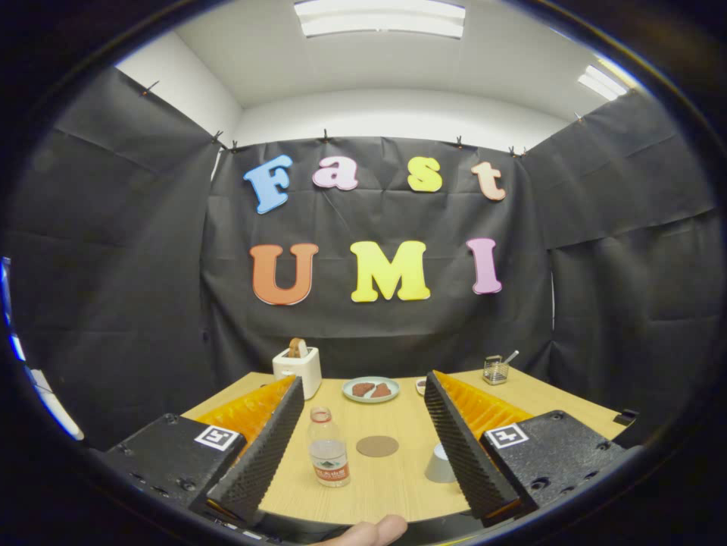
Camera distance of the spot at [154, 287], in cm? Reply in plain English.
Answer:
The spot at [154, 287] is at a depth of 73.8 centimeters.
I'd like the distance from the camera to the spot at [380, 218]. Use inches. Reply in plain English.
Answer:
The spot at [380, 218] appears at a camera distance of 44.9 inches.
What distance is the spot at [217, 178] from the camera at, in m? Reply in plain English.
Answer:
The depth of the spot at [217, 178] is 1.130 meters.
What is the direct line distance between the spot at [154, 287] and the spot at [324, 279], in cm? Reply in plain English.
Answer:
As the crow flies, the spot at [154, 287] to the spot at [324, 279] is 75.0 centimeters.
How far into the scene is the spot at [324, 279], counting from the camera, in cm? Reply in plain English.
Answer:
The distance from the camera to the spot at [324, 279] is 106.3 centimeters.
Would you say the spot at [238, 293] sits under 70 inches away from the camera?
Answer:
yes
